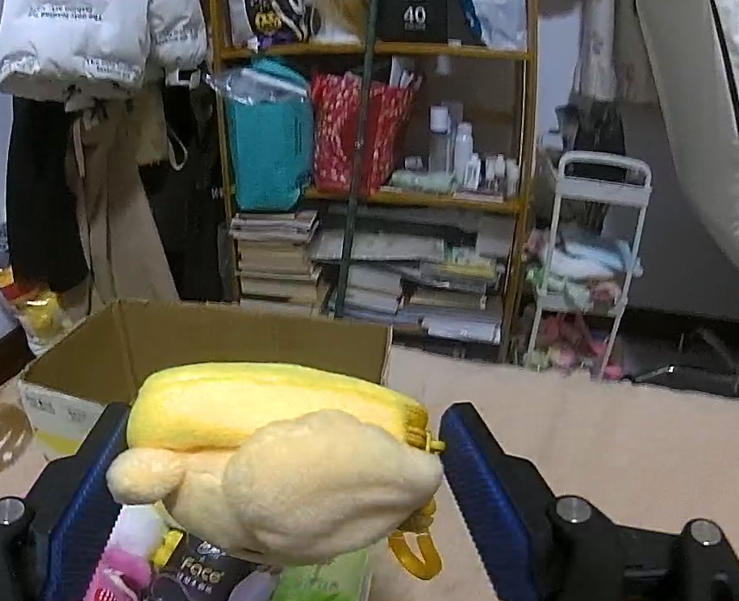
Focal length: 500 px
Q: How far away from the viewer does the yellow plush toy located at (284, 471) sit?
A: 73 millimeters
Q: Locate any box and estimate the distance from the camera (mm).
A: (211, 342), 402 millimeters
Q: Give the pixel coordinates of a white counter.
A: This image doesn't seem to have a white counter in it.
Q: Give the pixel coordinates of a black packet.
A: (203, 584)
